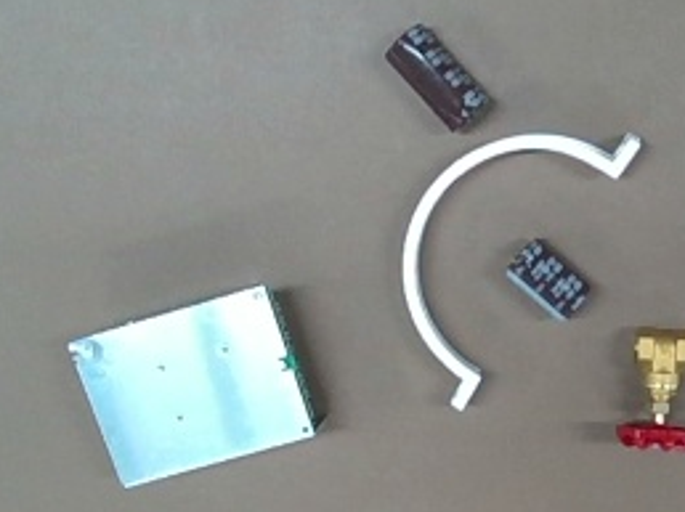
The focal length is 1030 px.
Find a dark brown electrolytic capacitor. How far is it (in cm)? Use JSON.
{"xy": [418, 54], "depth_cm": 59.9}
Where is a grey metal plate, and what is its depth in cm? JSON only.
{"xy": [195, 388], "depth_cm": 63.3}
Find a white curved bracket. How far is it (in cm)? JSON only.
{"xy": [542, 141], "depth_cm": 61.8}
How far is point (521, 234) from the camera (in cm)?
64.5
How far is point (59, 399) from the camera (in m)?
0.67
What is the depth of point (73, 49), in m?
0.63
